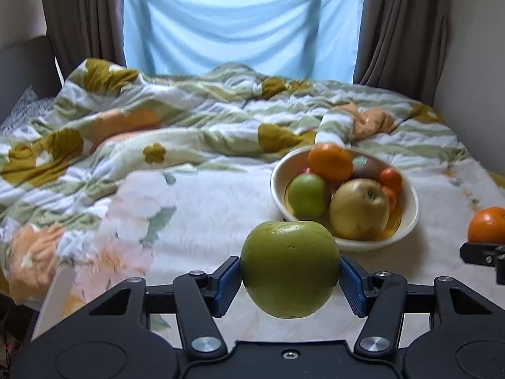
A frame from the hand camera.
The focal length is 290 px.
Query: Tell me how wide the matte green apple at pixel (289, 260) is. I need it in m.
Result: Roughly 0.045 metres.
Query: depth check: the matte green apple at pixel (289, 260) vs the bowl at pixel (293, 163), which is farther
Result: The bowl.
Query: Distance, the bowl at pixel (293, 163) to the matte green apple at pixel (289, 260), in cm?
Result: Roughly 28.3 centimetres.
